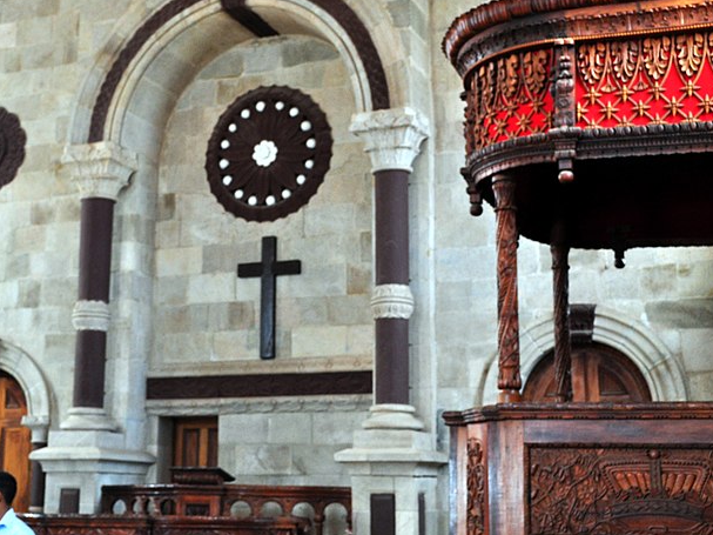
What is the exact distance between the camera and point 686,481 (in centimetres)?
464

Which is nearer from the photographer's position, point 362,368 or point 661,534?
point 661,534

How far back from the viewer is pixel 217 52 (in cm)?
1158

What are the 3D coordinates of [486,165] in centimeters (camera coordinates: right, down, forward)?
(60, -47, 536)

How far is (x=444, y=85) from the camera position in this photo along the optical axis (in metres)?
10.3

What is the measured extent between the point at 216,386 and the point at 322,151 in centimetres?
242

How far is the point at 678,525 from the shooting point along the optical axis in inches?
183

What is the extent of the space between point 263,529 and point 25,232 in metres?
4.79

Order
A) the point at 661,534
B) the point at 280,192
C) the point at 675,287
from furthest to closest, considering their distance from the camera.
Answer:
1. the point at 280,192
2. the point at 675,287
3. the point at 661,534

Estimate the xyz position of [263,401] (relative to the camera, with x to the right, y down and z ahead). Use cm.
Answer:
(-85, 122, 1065)

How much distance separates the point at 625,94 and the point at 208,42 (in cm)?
683

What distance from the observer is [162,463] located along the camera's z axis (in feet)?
36.5

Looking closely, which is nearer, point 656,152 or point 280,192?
point 656,152

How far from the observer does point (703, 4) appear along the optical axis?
5.06 meters

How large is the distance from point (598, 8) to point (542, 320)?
4.81 m

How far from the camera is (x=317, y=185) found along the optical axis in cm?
1091

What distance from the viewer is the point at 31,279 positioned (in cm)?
1159

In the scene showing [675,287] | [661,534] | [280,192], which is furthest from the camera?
[280,192]

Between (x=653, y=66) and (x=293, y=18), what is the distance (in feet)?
19.6

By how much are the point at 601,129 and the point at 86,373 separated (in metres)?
6.76

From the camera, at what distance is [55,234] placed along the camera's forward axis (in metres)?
11.6

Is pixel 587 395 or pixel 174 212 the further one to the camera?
pixel 174 212

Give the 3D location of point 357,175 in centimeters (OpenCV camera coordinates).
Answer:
(1, -85, 1078)
